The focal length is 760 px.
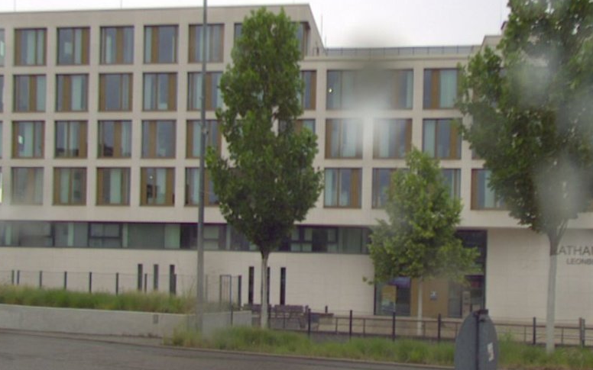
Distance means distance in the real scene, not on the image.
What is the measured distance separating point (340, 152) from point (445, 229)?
2379 centimetres

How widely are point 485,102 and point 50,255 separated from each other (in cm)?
4449

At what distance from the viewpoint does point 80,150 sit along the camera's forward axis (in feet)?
180

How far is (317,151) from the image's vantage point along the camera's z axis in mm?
19041

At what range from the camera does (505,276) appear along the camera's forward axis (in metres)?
51.4

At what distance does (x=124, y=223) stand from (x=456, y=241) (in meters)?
30.5

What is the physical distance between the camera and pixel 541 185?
47.5 feet

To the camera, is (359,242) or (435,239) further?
(359,242)

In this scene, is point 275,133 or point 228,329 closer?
point 275,133

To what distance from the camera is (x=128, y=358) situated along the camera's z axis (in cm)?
1584

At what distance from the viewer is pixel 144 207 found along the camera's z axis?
2115 inches

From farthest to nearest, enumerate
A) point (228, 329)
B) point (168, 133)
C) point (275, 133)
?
point (168, 133) > point (228, 329) > point (275, 133)

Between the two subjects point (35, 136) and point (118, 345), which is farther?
point (35, 136)

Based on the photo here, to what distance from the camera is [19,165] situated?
55.1 metres

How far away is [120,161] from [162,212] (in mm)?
4824

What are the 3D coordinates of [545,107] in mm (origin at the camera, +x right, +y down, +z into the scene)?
(5257, -1571, 16387)

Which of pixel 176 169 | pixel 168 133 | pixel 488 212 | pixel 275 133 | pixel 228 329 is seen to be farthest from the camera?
pixel 168 133

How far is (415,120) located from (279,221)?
3510 cm

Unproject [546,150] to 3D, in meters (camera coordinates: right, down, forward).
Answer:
(4.71, -0.62, 14.55)

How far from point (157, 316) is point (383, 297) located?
36.5 meters

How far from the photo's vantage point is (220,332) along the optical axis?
1779cm

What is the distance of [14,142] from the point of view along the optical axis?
183 feet

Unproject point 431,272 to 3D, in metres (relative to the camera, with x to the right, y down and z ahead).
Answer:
(5.02, 3.17, 28.06)
